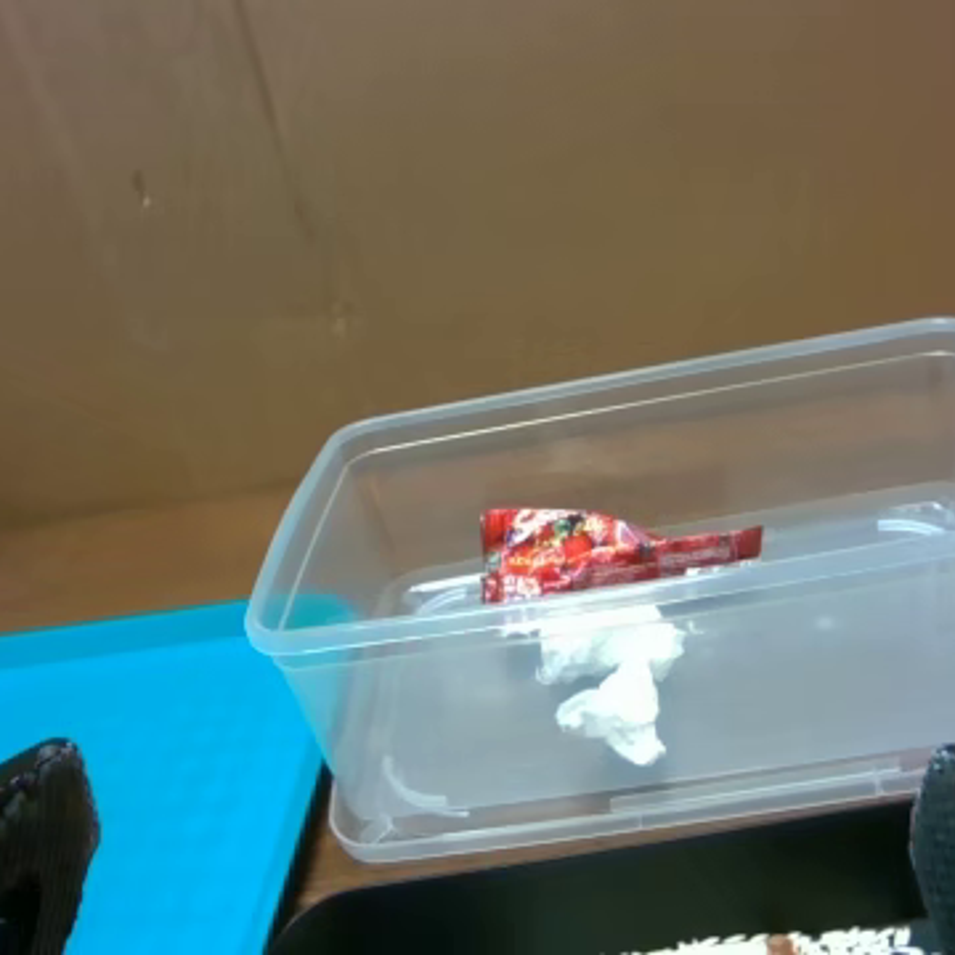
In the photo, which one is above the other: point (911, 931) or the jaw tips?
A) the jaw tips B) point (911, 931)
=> A) the jaw tips
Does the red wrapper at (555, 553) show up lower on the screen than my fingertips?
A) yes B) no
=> B) no
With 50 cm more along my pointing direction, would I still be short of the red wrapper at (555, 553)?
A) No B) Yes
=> A) No
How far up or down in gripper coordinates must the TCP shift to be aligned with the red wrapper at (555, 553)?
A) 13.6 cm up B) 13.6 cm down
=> B) 13.6 cm down
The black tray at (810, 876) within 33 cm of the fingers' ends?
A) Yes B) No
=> A) Yes
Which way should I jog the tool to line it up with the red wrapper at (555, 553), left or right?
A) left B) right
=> B) right
